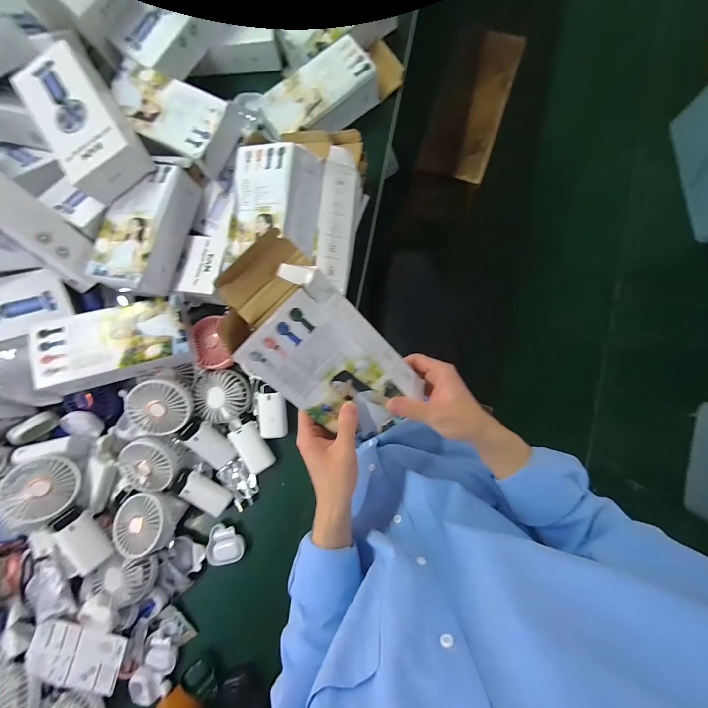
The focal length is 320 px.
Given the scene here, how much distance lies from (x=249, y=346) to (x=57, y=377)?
31.9 centimetres

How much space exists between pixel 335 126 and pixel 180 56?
10.18 inches

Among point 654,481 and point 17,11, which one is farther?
point 654,481

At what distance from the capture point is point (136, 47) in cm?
49.2

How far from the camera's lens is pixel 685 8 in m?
1.063

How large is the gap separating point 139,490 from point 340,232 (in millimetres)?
519

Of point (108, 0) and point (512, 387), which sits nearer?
point (108, 0)

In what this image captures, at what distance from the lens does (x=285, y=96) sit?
0.516m

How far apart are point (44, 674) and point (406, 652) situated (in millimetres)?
615

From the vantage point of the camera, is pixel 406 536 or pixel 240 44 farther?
pixel 240 44

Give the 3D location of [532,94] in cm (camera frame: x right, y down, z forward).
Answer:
(59.2, -86.3, 105.9)

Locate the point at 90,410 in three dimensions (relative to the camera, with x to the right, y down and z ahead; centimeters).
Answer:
(-43.0, 9.3, 51.9)

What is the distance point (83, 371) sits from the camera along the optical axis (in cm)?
44.5

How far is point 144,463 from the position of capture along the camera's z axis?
1.686ft

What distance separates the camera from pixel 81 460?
52.1 cm

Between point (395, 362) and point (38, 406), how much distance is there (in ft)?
1.988

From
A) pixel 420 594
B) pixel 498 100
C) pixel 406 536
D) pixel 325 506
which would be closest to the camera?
pixel 420 594

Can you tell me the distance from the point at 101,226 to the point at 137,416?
29.4cm

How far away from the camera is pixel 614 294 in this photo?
130.2 centimetres

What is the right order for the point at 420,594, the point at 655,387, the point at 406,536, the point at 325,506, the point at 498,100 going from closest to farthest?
the point at 420,594 → the point at 325,506 → the point at 406,536 → the point at 498,100 → the point at 655,387

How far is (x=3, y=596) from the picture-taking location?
1.679 feet

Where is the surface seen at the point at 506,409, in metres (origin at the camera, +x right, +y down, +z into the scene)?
(0.624, 0.229, 1.307)

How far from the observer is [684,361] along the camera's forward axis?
1.264 m
